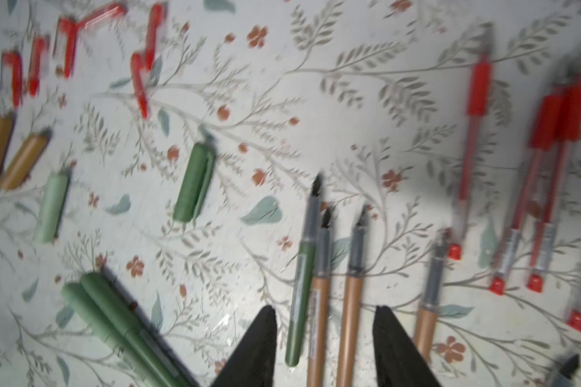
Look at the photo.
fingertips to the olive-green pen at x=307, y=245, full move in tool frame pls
left 0.015 meters / down 0.034 meters / forward 0.077 meters

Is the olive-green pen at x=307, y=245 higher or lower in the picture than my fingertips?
higher

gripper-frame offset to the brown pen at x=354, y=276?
right 0.016 meters / down 0.046 meters / forward 0.063 meters

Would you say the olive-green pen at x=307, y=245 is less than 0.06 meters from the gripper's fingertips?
no

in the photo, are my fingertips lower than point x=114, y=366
no

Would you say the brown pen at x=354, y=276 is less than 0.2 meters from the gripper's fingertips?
yes

